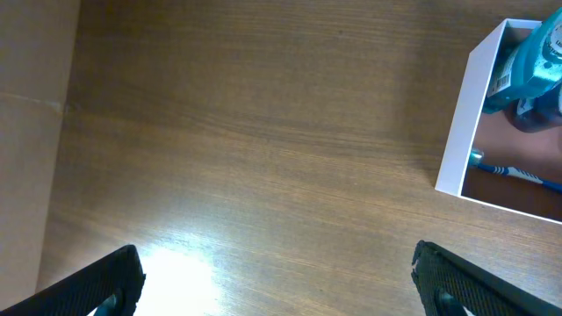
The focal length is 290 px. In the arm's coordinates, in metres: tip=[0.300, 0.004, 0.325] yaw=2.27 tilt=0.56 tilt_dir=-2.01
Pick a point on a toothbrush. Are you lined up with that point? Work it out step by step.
Toothbrush: pixel (507, 171)
Going straight down, the gripper lands at: (340, 193)
Offset right in the picture ≈ 0.213 m
Offset up in the picture ≈ 0.033 m
Picture right, in the arm's axes = (cos(yaw), sin(yaw)) = (cos(2.27), sin(2.27)) = (-0.644, 0.765)
Picture up, in the arm's axes = (-sin(yaw), cos(yaw)) = (-0.765, -0.644)
Move = offset right × picture right + offset up × picture up = 0.213 × (-0.644, 0.765) + 0.033 × (-0.765, -0.644) = (-0.162, 0.142) m
Target = tip + move = (0.300, 0.004) + (-0.162, 0.142) = (0.138, 0.146) m
Distance to move = √((-0.162)² + 0.142²) = 0.215 m
Lined up (within 0.02 m)? 0.215 ≥ 0.02, so no
